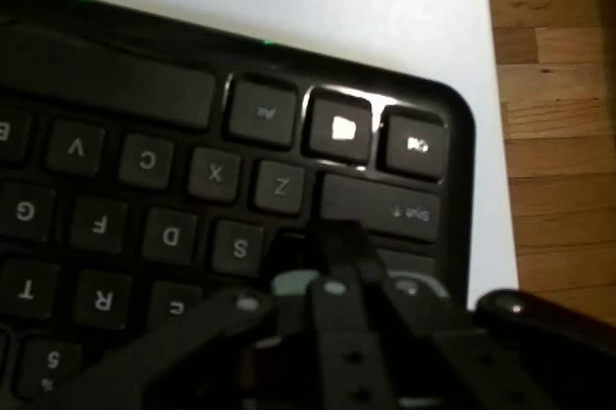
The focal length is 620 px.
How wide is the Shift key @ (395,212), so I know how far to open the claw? My estimate is 0.014 m.
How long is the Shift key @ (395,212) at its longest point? I'd put the Shift key @ (395,212) at 0.037 m.
